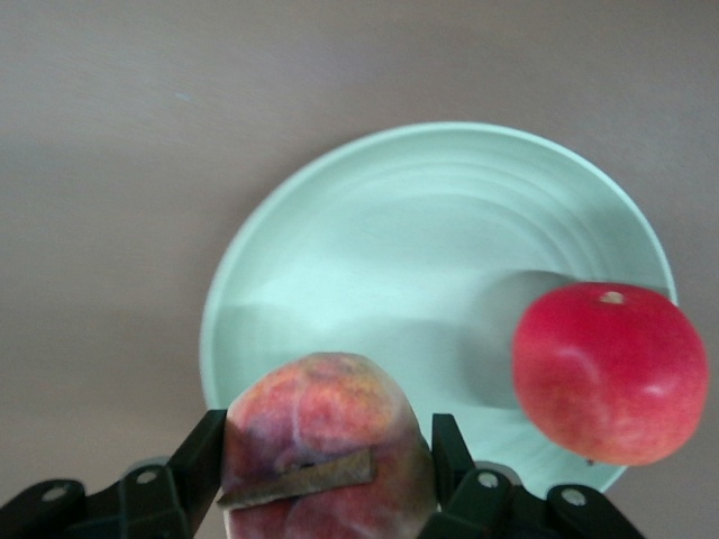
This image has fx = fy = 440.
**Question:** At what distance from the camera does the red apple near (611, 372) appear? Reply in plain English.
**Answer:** It's about 16 centimetres away.

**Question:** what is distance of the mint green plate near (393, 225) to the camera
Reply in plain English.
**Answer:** Somewhere near 21 centimetres.

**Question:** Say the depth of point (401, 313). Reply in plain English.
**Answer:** I'd say 22 centimetres.

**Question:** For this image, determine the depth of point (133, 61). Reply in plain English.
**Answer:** Roughly 19 centimetres.

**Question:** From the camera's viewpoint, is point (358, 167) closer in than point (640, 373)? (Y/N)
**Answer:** N

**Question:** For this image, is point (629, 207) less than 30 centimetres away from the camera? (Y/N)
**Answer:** Y

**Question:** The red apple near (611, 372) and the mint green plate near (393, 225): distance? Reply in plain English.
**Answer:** Around 11 centimetres.

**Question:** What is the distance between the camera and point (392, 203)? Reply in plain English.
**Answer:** Roughly 21 centimetres from the viewpoint.

